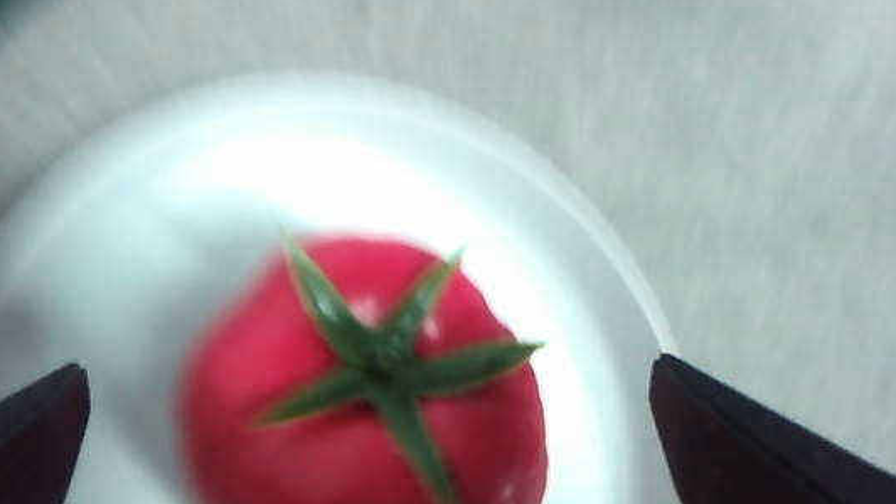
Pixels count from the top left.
Q: Need to align with the tomato near (368, 457): what's my horizontal and vertical correction, in centimetres?
A: 0.2cm to the left; 2.7cm down.
Q: Along the approach vector, what's the offset from the TCP to the plate near (144, 228), in centimetres?
A: 8.9cm.
Q: Say whether the arm needs to shift left or right to align with the plate near (144, 228).
A: Left.
Q: how far ahead along the gripper direction is the tomato near (368, 457)
Measure in centimetres.
A: 1.5cm.
